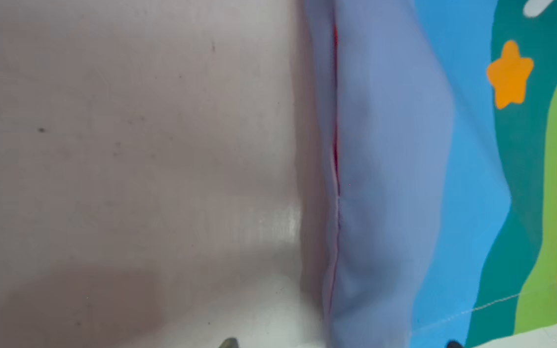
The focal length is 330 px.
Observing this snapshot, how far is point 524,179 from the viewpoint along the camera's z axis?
0.126 metres

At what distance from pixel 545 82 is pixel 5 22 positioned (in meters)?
0.169

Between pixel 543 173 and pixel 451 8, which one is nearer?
pixel 451 8

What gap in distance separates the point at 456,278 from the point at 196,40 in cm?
12.7

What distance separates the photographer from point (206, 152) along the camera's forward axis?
0.103 m

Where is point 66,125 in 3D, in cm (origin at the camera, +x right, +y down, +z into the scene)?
(-5.2, -1.2, 9.5)

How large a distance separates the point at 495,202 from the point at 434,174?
0.123ft

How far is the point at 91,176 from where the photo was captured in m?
0.099

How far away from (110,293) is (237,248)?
3.7 cm

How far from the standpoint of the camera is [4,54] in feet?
0.292

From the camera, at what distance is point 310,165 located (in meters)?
0.110

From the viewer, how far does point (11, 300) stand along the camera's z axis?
10.2 cm

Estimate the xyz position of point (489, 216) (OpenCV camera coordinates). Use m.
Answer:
(0.087, 0.017, 0.124)

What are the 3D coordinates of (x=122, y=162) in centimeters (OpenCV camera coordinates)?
(-4.1, -0.3, 10.0)

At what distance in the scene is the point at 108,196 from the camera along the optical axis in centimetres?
10.1

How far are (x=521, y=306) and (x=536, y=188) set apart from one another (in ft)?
0.201

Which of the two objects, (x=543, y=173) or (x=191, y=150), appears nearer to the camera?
(x=191, y=150)

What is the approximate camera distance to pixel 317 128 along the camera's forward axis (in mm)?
107

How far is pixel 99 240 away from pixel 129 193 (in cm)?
1.5

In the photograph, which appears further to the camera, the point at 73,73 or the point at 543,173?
the point at 543,173

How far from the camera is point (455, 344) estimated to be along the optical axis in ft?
0.269
